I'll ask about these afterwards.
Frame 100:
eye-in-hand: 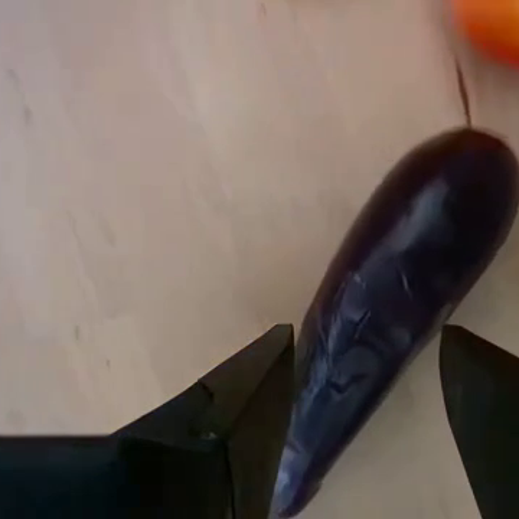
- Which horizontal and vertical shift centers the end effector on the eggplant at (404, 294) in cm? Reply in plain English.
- Jog 1.2cm right and 0.1cm up.
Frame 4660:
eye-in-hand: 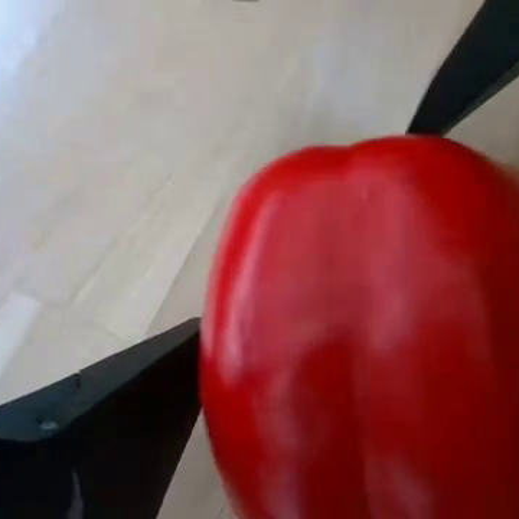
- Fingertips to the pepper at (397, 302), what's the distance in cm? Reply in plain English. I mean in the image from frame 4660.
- It's 4.3cm.
